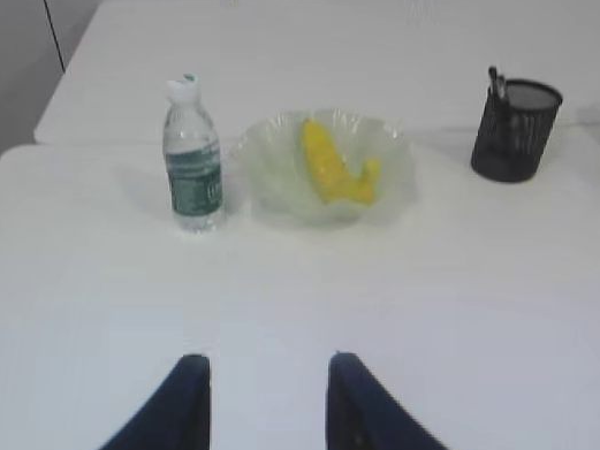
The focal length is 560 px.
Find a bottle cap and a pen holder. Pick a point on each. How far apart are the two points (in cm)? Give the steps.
Bottle cap: pixel (183, 91), depth ≈ 54.2 cm
Pen holder: pixel (516, 123), depth ≈ 65.2 cm
Difference across the image ≈ 36.6 cm
Depth difference = 65.2 - 54.2 = 11.0 cm
Straight-line distance = sqrt(difference across the image^2 + depth difference^2) = sqrt(36.6^2 + 11.0^2) = 38.2 cm
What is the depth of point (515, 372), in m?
0.491
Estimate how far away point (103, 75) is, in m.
0.963
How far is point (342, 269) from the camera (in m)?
0.595
